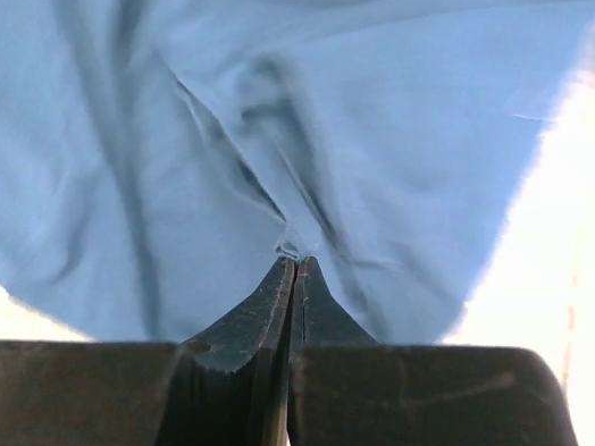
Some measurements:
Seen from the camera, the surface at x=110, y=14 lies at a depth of eight inches.
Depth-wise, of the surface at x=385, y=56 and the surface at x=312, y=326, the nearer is the surface at x=312, y=326.
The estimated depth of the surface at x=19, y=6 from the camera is eight inches.
